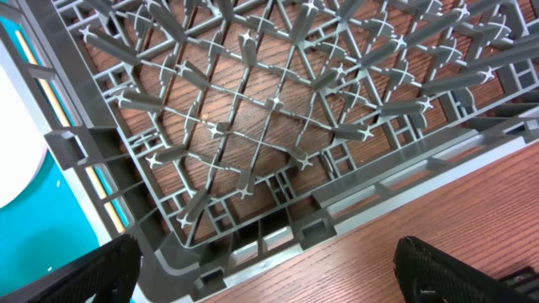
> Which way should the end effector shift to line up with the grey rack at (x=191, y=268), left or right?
left
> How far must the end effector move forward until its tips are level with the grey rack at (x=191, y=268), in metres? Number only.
0.108
